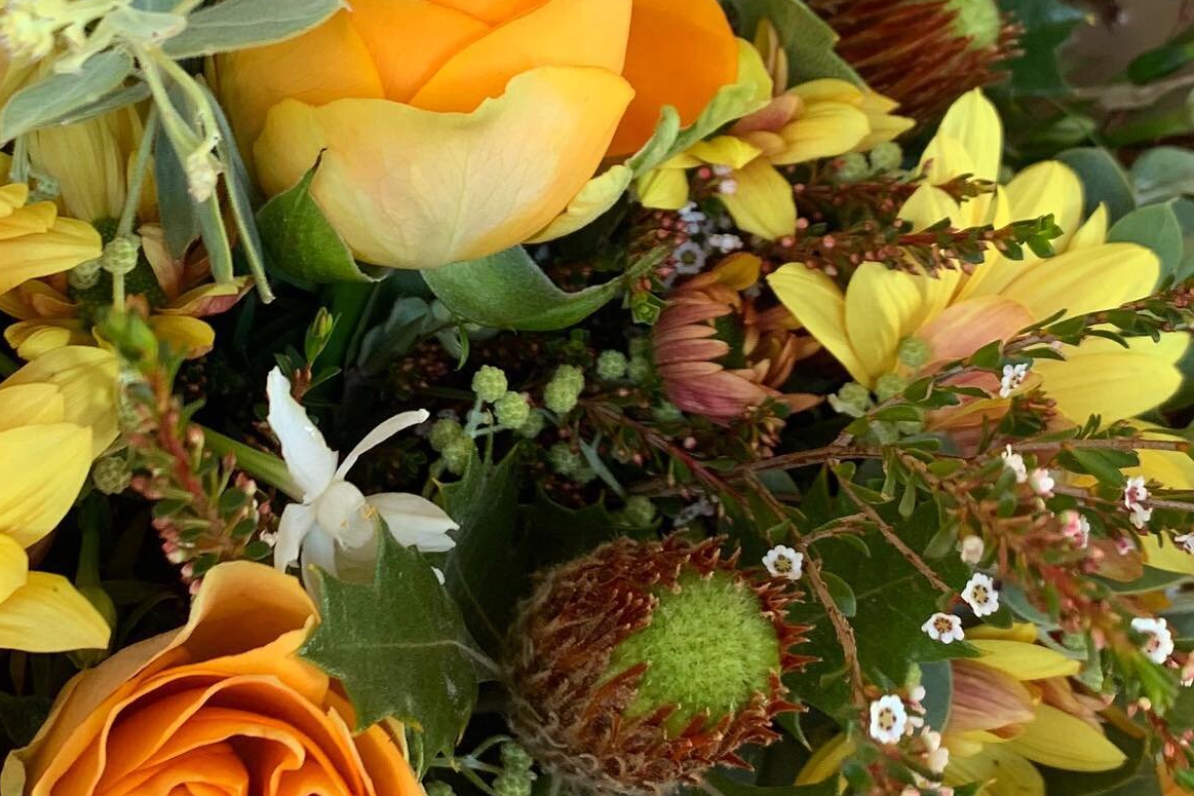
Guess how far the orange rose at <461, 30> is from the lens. About 33.3 centimeters
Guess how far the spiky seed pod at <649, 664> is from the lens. About 35.1 centimeters
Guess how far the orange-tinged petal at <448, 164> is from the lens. About 33.2 centimeters
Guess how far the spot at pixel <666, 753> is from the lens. About 35.4 centimeters
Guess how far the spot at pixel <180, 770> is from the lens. About 32.3 centimeters
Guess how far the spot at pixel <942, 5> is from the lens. About 43.2 centimeters
